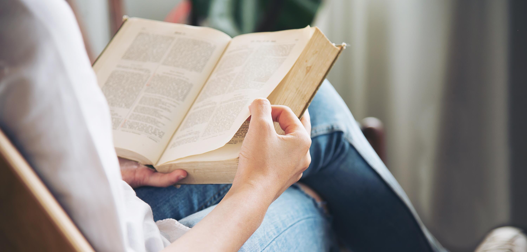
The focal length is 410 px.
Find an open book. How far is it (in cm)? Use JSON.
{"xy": [203, 89], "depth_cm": 51.7}
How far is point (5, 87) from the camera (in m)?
0.242
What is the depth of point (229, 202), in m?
0.336
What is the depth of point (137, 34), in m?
0.586
